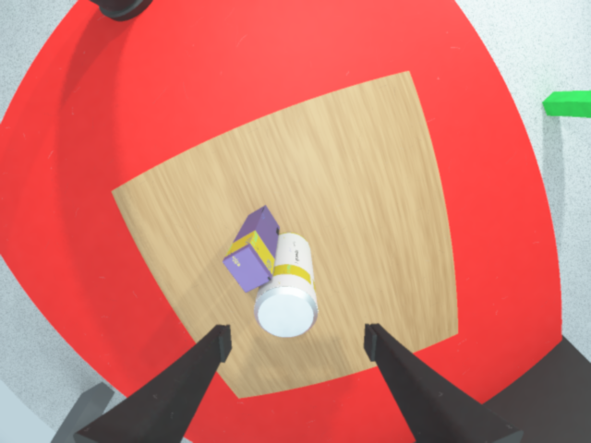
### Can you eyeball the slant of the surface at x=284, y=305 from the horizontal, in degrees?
0

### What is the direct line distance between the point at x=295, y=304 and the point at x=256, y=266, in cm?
4

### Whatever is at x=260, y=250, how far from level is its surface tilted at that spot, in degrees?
90

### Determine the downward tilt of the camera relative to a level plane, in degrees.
72

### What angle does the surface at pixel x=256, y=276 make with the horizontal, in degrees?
0

